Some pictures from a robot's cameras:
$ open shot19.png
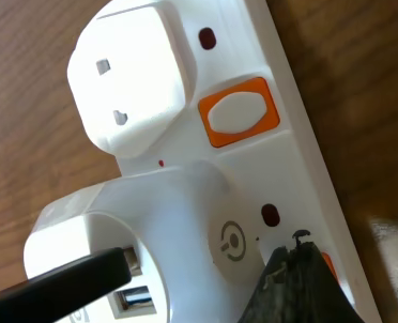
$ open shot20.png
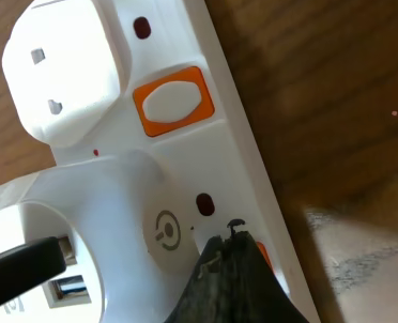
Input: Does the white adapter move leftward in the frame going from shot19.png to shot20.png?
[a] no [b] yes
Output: [b] yes
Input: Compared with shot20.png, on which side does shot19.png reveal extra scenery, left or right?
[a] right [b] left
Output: [b] left
